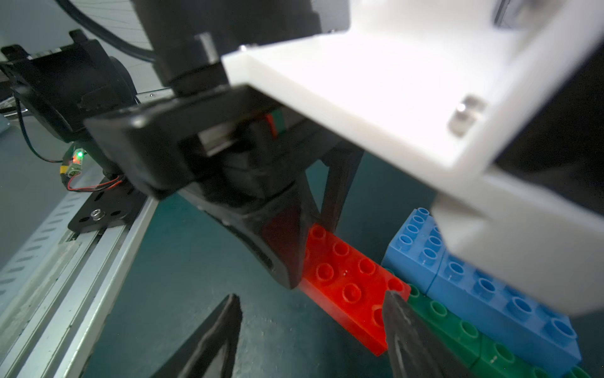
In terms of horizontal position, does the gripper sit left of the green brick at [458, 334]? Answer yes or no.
Yes.
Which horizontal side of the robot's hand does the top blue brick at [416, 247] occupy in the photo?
Right.
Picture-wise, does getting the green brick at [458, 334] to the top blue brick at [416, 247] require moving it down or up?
Up.
